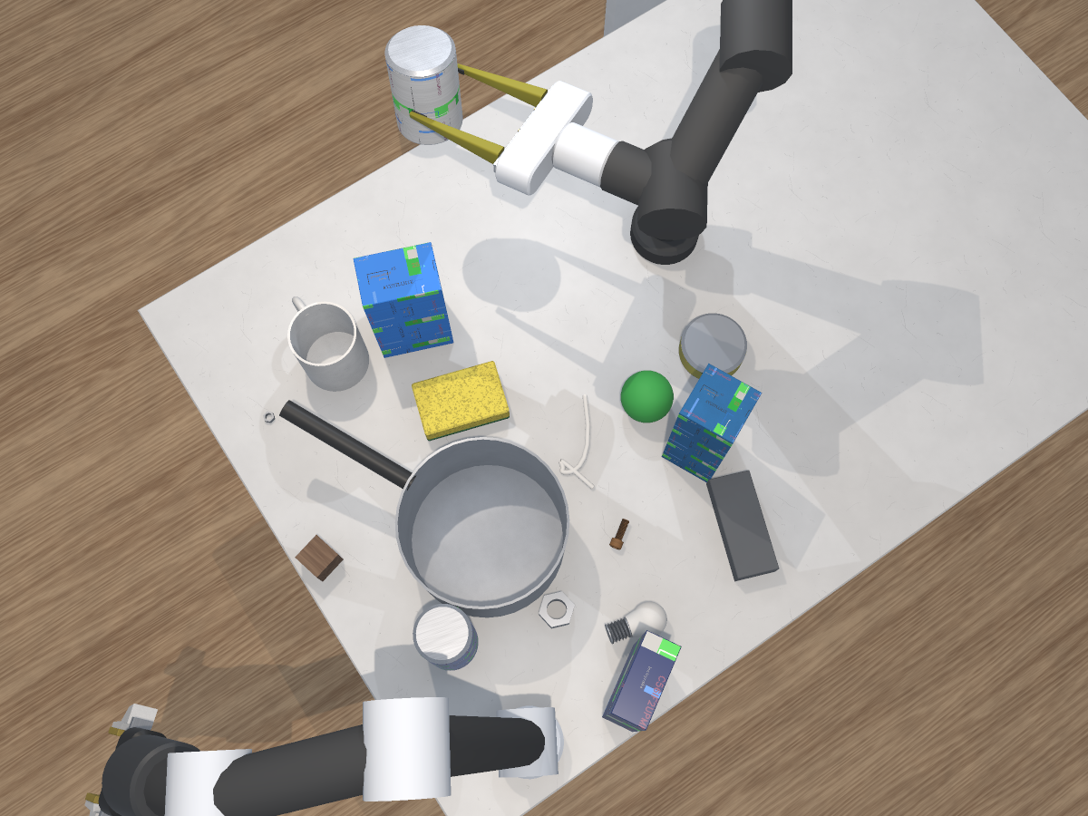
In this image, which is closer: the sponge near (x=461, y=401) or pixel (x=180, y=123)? The sponge near (x=461, y=401), by the look of it.
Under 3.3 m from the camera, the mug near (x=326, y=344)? Yes.
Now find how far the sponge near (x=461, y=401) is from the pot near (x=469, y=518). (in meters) Close to 0.15 m.
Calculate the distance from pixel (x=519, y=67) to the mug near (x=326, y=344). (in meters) Roughly 1.20 m.
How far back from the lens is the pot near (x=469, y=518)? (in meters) I'd estimate 1.36 m.
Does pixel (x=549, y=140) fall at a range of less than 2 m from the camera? Yes.
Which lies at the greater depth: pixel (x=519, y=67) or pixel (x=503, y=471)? Pixel (x=519, y=67) sits farther back.
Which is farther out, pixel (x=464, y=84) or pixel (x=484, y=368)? Pixel (x=464, y=84) is the more distant one.
